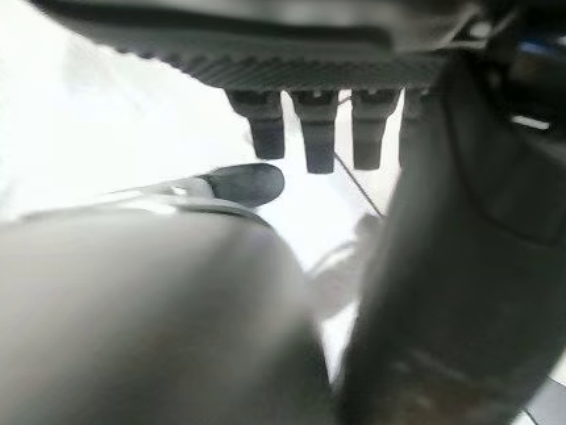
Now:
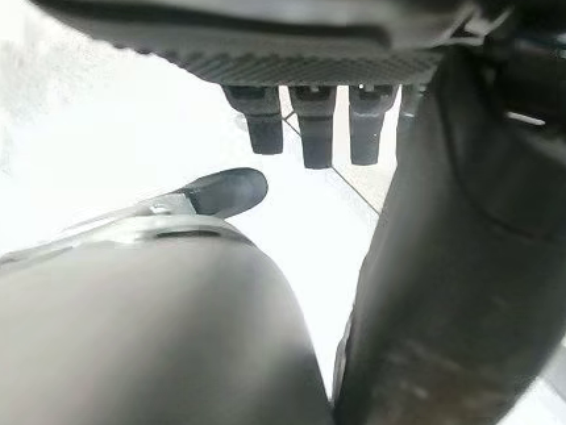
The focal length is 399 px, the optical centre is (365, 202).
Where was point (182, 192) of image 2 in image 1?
[203, 178]
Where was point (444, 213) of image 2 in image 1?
on the gripper
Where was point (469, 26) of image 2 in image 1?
on the gripper
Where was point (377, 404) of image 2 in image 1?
on the gripper
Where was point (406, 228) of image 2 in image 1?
on the gripper
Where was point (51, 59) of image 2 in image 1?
hidden
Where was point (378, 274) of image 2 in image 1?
on the gripper
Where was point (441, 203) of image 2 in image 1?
on the gripper
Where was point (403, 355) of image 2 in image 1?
on the gripper
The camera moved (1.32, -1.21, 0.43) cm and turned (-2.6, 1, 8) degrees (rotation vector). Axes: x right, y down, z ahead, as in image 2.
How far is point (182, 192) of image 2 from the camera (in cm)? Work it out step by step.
Match in image 1: (203, 178)
Lens distortion: small
Without the rotation = (203, 178) rotated by (2.6, -1, -8) degrees = (191, 183)
Parallax in x = 191 − 182 = 9 px, too small to triangulate
Estimated depth ≈ 56.0 cm
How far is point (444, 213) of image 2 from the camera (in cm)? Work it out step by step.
Match in image 1: it moves with the camera, so can't triangulate
Estimated depth ≈ 4.6 cm
